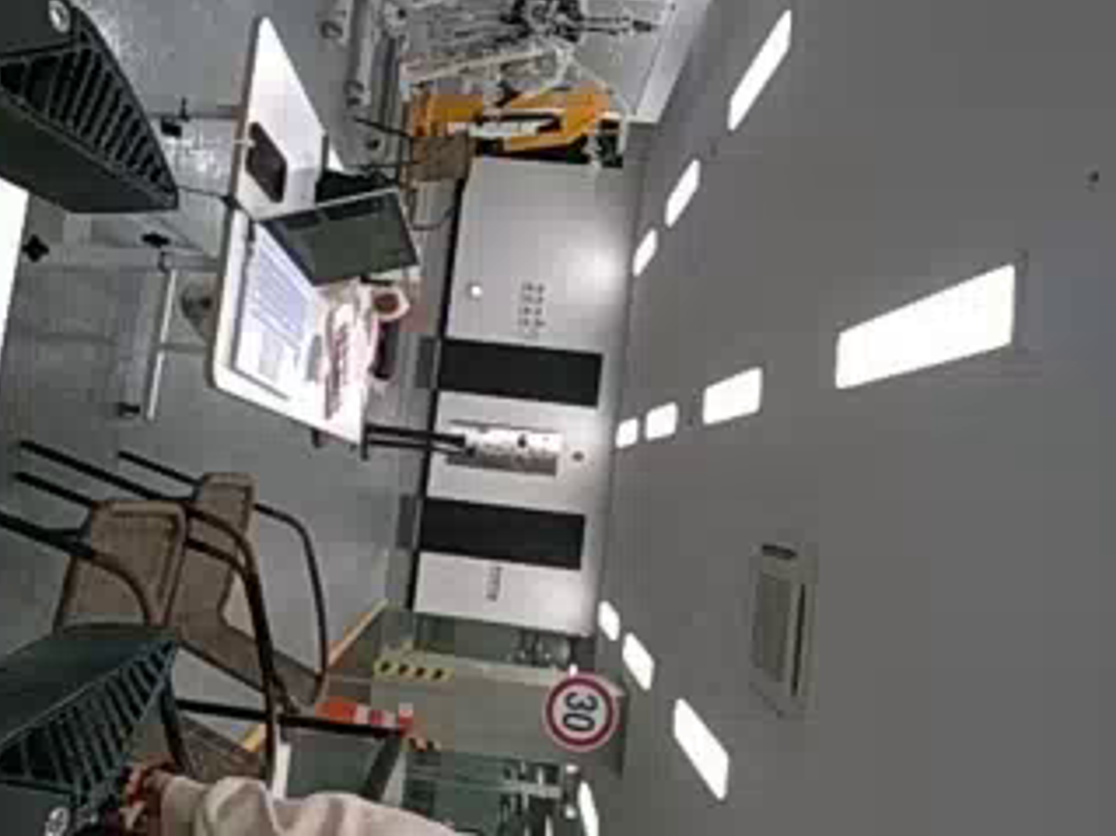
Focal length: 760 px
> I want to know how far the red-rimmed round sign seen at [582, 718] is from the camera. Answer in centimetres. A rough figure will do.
468 cm.
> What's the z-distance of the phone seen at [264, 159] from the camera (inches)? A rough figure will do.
48 in.
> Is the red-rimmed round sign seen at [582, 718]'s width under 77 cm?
Yes.
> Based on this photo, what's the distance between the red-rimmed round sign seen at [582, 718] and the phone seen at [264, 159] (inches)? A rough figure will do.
169 in.
